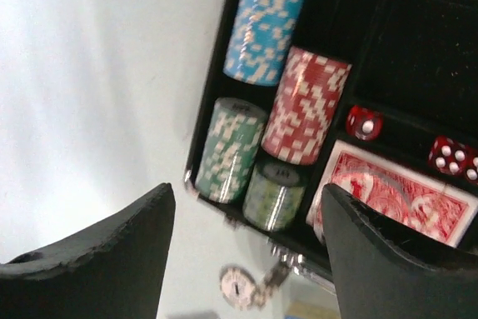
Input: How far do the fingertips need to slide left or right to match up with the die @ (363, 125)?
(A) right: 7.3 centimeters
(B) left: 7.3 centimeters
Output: A
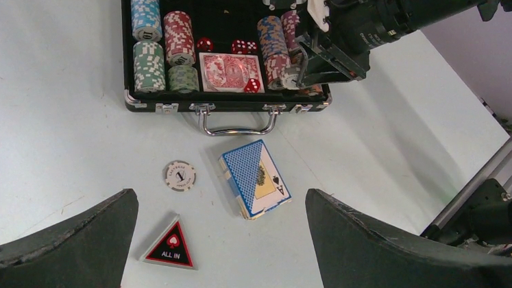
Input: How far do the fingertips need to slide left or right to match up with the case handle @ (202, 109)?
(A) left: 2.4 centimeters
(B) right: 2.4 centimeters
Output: A
